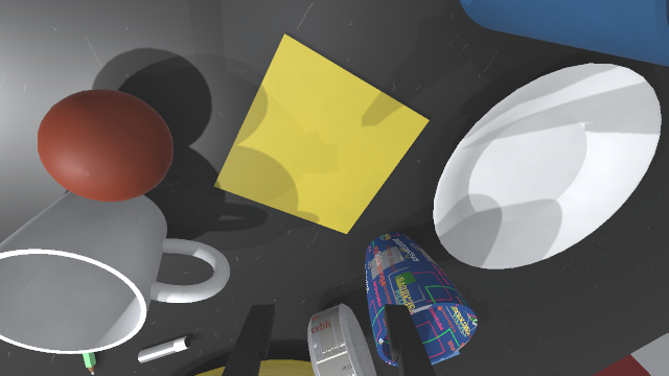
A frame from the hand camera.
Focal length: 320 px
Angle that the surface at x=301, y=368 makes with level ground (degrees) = 15°
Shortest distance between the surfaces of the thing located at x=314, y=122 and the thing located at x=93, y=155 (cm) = 3 cm
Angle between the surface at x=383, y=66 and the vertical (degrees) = 90°
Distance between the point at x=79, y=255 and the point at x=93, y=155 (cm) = 5 cm
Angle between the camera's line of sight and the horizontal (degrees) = 56°
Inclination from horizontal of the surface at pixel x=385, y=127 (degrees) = 0°
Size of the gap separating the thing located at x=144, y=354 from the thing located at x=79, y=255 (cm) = 10 cm
